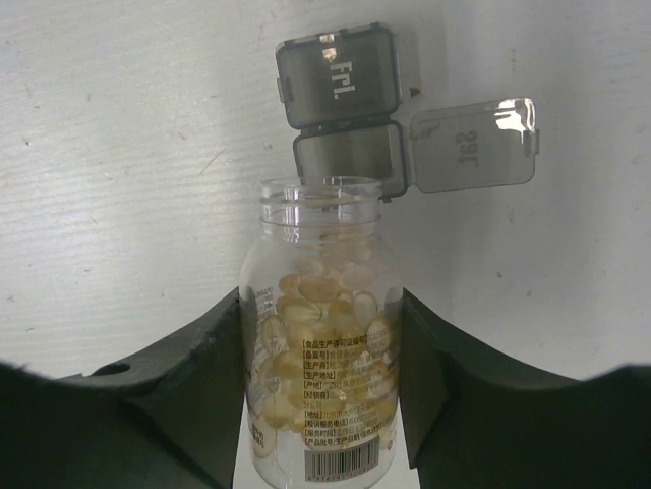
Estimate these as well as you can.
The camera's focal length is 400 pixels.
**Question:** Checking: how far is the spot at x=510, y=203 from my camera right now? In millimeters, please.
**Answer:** 161

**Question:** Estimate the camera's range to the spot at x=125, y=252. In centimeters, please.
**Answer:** 18.2

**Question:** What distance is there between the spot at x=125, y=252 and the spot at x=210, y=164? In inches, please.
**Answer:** 2.4

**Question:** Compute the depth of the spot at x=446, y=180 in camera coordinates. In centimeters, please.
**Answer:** 13.7

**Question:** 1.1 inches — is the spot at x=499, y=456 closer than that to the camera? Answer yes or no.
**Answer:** no

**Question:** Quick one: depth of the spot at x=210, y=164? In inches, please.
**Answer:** 6.5

